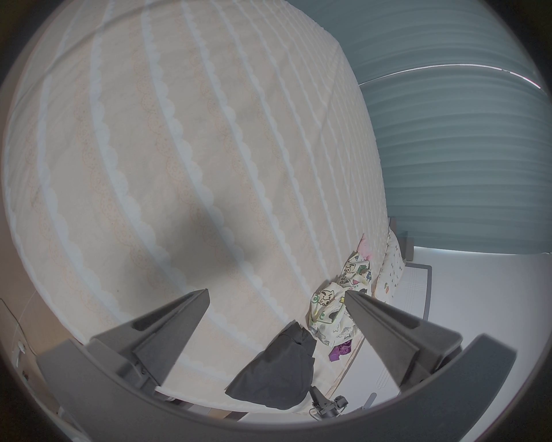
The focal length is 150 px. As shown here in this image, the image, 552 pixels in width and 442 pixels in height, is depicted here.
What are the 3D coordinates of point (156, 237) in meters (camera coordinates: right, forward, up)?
(-0.120, 0.127, -0.017)

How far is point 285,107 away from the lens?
240mm

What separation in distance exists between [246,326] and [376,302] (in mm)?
210

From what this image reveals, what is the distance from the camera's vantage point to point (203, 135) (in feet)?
0.499

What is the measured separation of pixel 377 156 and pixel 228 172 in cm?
103.8

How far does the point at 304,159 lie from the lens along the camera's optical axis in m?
0.280

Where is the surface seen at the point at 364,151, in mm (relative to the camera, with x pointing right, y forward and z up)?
(412, 588, 319)

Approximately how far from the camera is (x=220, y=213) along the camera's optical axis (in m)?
0.175

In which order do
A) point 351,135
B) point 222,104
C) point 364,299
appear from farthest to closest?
1. point 351,135
2. point 222,104
3. point 364,299

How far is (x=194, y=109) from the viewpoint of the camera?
14.0cm

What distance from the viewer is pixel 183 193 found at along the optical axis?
0.144 metres

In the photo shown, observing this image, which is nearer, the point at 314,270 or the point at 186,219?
the point at 186,219

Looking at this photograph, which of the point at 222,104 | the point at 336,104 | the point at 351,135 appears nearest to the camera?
the point at 222,104

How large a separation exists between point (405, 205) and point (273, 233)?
1.645 metres

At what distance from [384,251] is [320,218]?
38.22 inches

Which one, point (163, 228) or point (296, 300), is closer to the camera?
point (163, 228)

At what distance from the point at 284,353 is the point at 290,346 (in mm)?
17

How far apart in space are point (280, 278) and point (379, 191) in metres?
0.893

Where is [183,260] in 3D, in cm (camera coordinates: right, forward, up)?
(-10.1, 14.6, -4.3)

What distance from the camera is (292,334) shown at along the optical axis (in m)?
0.251

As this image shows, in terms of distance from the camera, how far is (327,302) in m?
0.311

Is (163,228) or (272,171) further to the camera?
(272,171)

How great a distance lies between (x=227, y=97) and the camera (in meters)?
0.165
